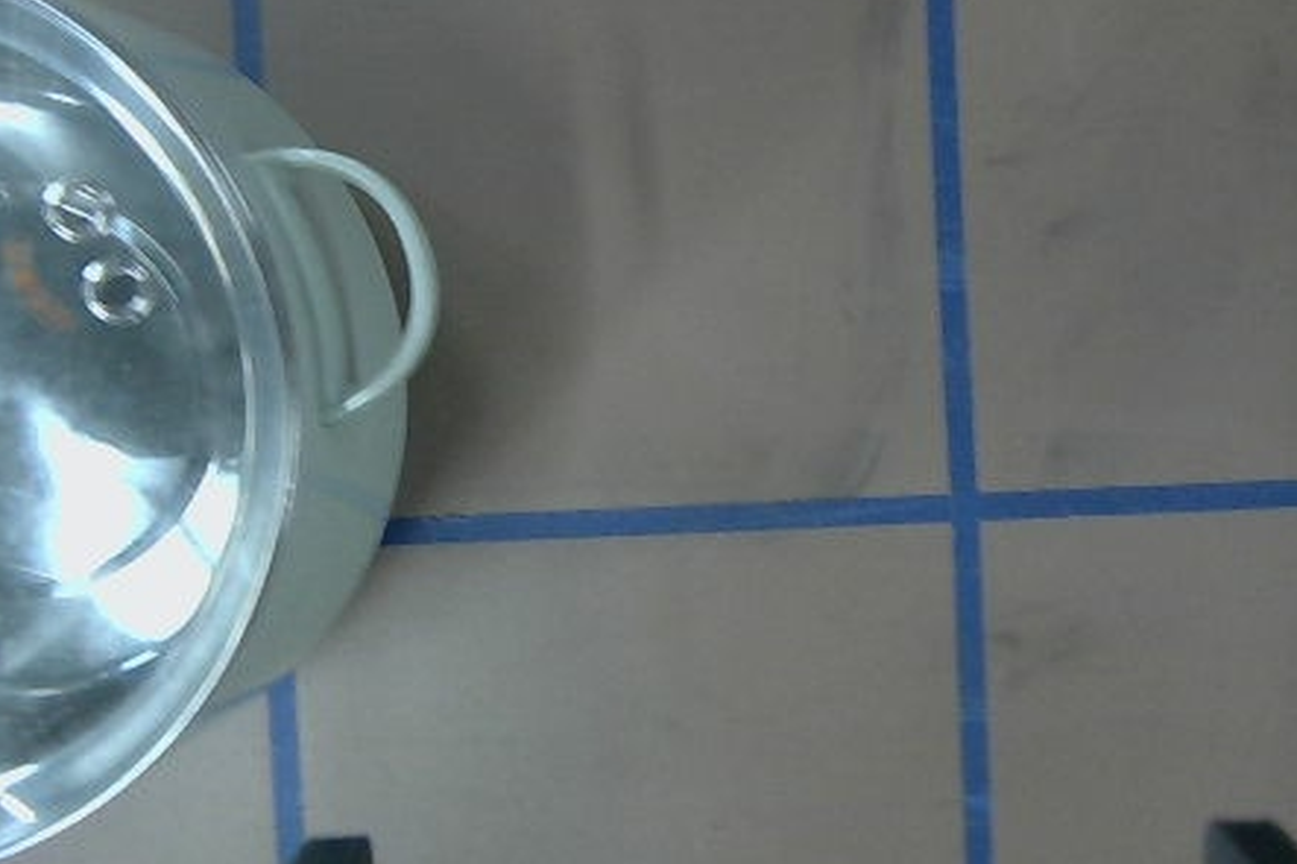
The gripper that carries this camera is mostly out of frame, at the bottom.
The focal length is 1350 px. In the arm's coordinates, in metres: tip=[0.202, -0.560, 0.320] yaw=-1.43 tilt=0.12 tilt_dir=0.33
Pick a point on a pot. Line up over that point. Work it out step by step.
Pot: pixel (74, 349)
Spot straight below the gripper: (737, 544)
Gap right in the picture ≈ -0.190 m
Gap up in the picture ≈ 0.068 m
Picture right, in the arm's axes = (cos(yaw), sin(yaw)) = (cos(-1.43), sin(-1.43)) = (0.140, -0.990)
Picture up, in the arm's axes = (-sin(yaw), cos(yaw)) = (0.990, 0.140)
Move = gap right * picture right + gap up * picture up = -0.190 * (0.140, -0.990) + 0.068 * (0.990, 0.140) = (0.041, 0.198) m
Target = tip + move = (0.202, -0.560) + (0.041, 0.198) = (0.243, -0.362) m
Distance to move = sqrt(0.041^2 + 0.198^2) = 0.202 m
Lined up already (within 0.02 m)? 0.202 >= 0.02, so no
